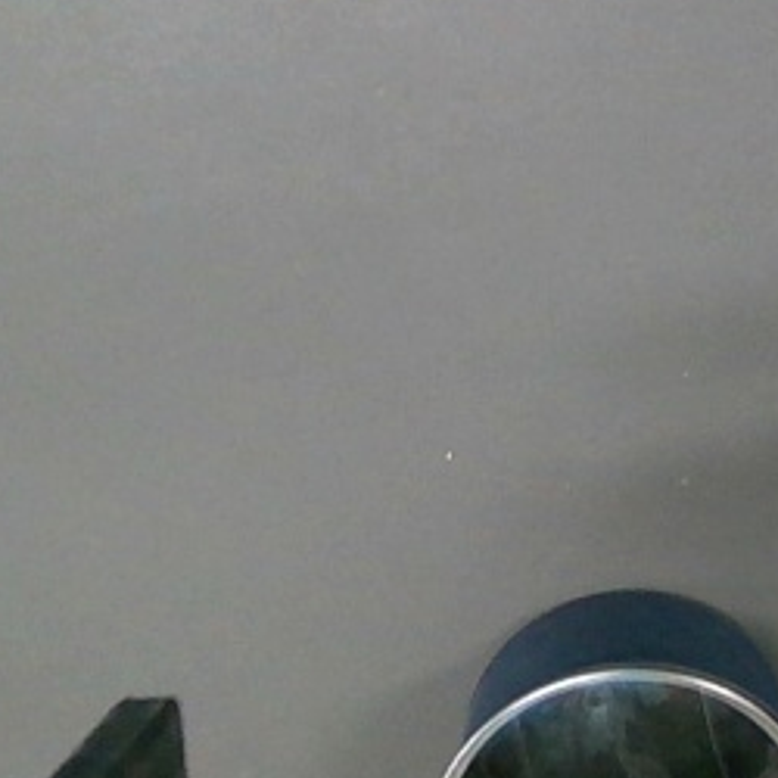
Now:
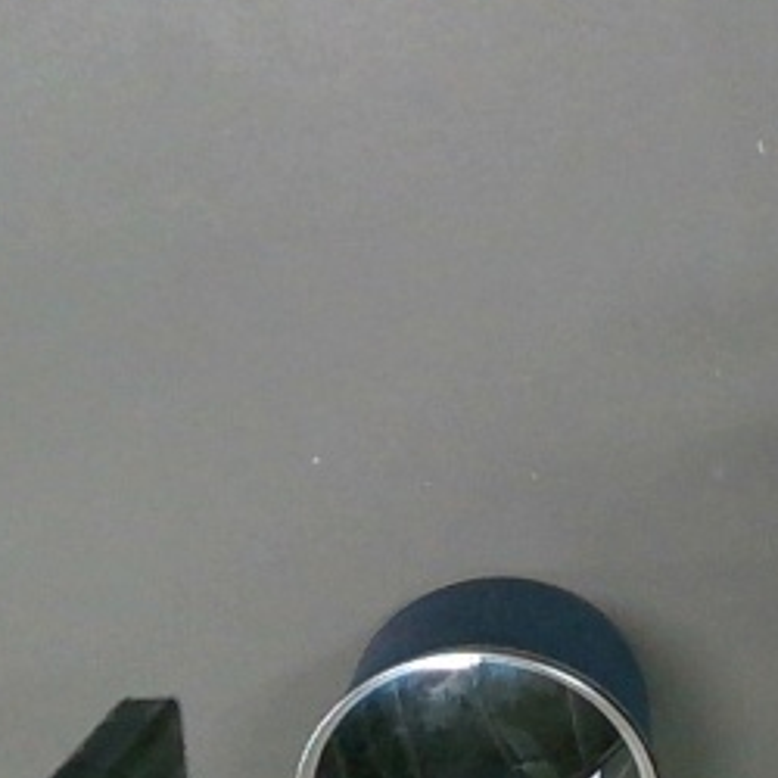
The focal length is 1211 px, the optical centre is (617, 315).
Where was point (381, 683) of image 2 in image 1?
[533, 702]
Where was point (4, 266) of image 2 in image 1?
[122, 229]
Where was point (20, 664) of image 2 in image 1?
[104, 669]
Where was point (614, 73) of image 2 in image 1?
out of view
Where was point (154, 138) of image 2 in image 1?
[300, 95]
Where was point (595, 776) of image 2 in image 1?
out of view
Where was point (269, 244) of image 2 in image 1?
[417, 217]
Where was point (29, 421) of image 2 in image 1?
[136, 402]
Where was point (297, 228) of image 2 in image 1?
[449, 201]
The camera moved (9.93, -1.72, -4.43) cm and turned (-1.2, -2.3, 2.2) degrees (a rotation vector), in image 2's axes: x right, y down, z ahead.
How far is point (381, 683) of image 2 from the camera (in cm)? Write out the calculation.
Same point in image 1: (533, 702)
Lens distortion: small
With the camera's turn undone = (533, 702) rotated by (1.2, 2.3, -2.2) degrees = (596, 676)
Shift in x = 596 - 381 = 215 px
Pixels from centre = 596 - 617 = -21 px
Depth = (focal length * move right - pixels from centre * move ahead) / shift = (1211 * 9.93 - (-21) * (-4.43)) / 215 = (12025.23 - 93.03) / 215 = 11932.2 / 215 = 55.5 cm
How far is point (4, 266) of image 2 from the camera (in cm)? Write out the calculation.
Same point in image 1: (122, 229)
Lens distortion: small
With the camera's turn undone = (122, 229) rotated by (1.2, 2.3, -2.2) degrees = (174, 223)
Shift in x = 174 - 4 = 170 px
Pixels from centre = 174 - 617 = -443 px
Depth = (focal length * move right - pixels from centre * move ahead) / shift = (1211 * 9.93 - (-443) * (-4.43)) / 170 = (12025.23 - 1962.49) / 170 = 10062.74 / 170 = 59.2 cm
